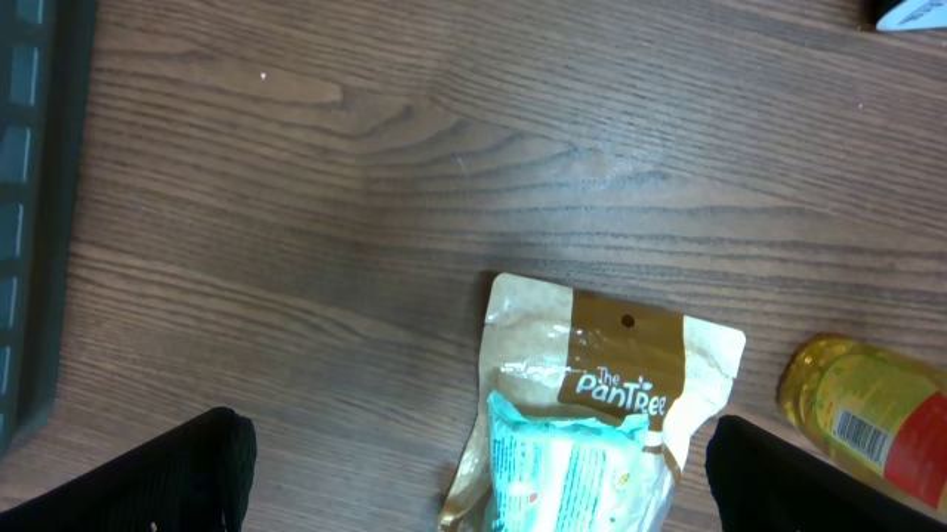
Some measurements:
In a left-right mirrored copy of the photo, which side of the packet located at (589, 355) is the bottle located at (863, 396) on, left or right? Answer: left
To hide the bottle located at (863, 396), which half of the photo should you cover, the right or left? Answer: right
